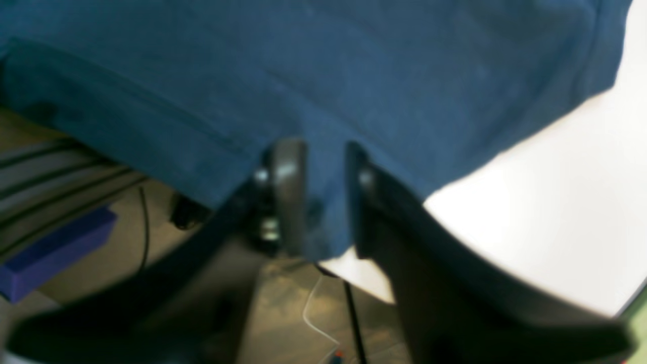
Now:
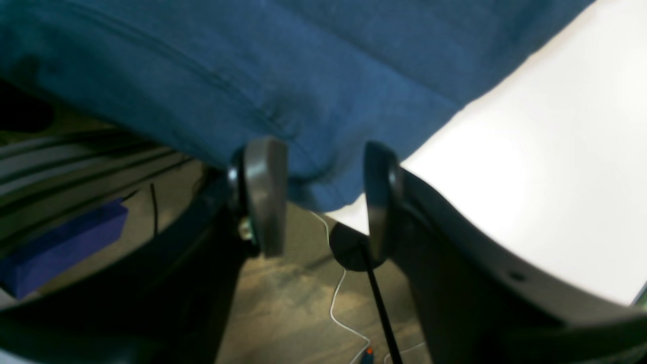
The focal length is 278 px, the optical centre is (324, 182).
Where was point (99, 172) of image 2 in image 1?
[95, 180]
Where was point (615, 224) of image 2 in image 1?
[560, 283]
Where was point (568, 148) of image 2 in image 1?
[527, 220]
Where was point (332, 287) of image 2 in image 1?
[308, 290]
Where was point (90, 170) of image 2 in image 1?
[87, 179]
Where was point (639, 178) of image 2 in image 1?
[583, 247]
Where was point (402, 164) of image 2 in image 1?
hidden
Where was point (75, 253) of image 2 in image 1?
[65, 258]
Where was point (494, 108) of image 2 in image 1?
[470, 183]
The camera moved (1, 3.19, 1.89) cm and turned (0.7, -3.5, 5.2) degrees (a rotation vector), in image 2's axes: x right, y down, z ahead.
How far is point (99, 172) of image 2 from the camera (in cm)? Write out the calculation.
Same point in image 1: (95, 180)
Lens distortion: small
Corrected for the turn = (95, 180) rotated by (-0.7, 3.5, -5.2) degrees = (123, 202)
Shift in y = 202 - 172 = 30 px
Pixels from centre = 202 - 182 = 20 px
Depth = (focal length * move down - pixels from centre * move ahead) / shift = (278 * 3.19 - 20 * 1.89) / 30 = (886.82 - 37.8) / 30 = 849.02 / 30 = 28.3 cm
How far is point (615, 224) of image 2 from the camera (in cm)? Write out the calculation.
Same point in image 1: (560, 283)
Lens distortion: small
Corrected for the turn = (560, 283) rotated by (-0.7, 3.5, -5.2) degrees = (601, 269)
Shift in y = 269 - 224 = 45 px
Pixels from centre = 269 - 182 = 87 px
Depth = (focal length * move down - pixels from centre * move ahead) / shift = (278 * 3.19 - 87 * 1.89) / 45 = (886.82 - 164.43) / 45 = 722.39 / 45 = 16.1 cm
